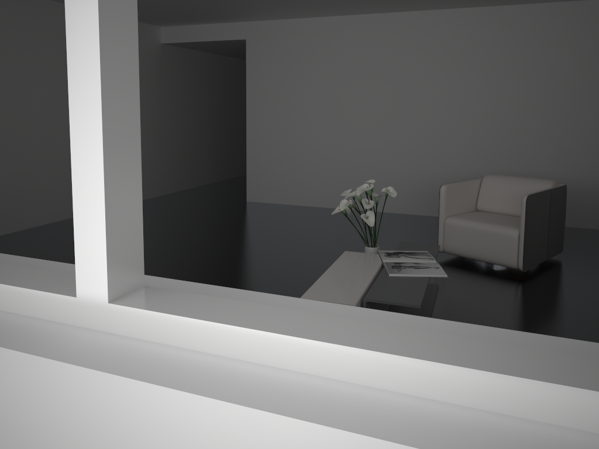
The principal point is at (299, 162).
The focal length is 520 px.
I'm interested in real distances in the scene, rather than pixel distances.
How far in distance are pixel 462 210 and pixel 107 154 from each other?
417 cm

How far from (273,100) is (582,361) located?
21.0 ft

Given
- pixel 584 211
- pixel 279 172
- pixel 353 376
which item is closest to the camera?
pixel 353 376

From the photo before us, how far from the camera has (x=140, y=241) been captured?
109 cm

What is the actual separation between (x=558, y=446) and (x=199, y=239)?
4.70 meters

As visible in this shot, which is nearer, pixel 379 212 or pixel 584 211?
pixel 584 211

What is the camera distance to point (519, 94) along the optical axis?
589 centimetres

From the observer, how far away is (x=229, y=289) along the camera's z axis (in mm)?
1256

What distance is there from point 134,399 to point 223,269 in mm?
2822

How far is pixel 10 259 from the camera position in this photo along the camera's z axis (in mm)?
1495

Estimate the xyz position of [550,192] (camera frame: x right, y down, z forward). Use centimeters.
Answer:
(208, 25, 428)

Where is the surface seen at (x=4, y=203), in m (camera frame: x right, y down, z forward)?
(-3.04, 0.42, 5.31)

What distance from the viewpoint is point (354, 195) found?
3.65m

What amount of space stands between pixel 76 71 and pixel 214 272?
3.33m

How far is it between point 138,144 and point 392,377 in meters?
0.66

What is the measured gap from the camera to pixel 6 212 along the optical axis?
533 centimetres

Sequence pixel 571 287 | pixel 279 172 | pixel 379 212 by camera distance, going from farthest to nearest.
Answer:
1. pixel 279 172
2. pixel 379 212
3. pixel 571 287

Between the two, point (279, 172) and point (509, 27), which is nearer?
point (509, 27)

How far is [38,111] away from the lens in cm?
566

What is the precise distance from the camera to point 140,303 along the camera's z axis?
1007mm

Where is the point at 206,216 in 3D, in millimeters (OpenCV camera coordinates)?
(-1137, 654, 6314)

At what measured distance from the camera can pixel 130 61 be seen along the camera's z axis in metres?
1.03

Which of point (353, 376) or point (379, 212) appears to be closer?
point (353, 376)
